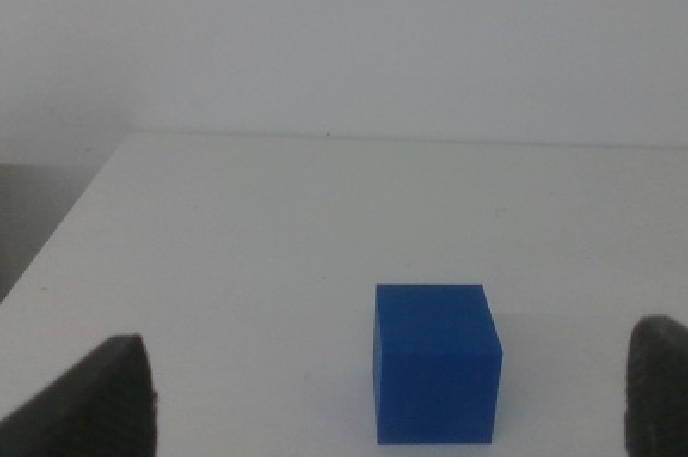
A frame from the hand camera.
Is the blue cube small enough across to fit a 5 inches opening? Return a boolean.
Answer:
True
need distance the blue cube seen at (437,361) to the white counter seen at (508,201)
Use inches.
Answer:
10.2
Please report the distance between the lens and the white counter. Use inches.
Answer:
22.1
